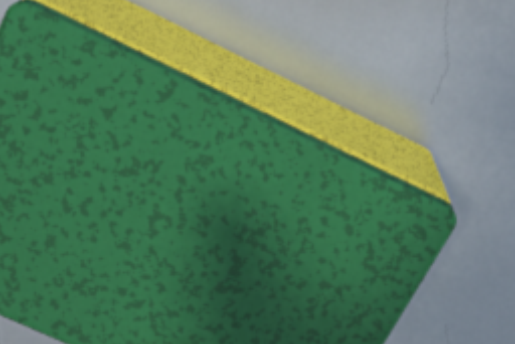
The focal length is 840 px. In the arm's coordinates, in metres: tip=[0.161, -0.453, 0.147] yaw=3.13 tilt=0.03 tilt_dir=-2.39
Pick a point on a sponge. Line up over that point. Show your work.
Sponge: at (182, 210)
Going straight down, the gripper lands at: (357, 51)
Gap right in the picture ≈ -0.039 m
Gap up in the picture ≈ -0.023 m
Picture right, in the arm's axes = (cos(yaw), sin(yaw)) = (cos(3.13), sin(3.13)) = (-1.000, 0.012)
Picture up, in the arm's axes = (-sin(yaw), cos(yaw)) = (-0.012, -1.000)
Move = gap right · picture right + gap up · picture up = -0.039 · (-1.000, 0.012) + (-0.023) · (-0.012, -1.000) = (0.039, 0.023) m
Goal = tip + move = (0.161, -0.453) + (0.039, 0.023) = (0.200, -0.430) m
Distance to move = √(0.039² + 0.023²) = 0.045 m
Lined up to begin with (within 0.02 m)? 0.045 ≥ 0.02, so no
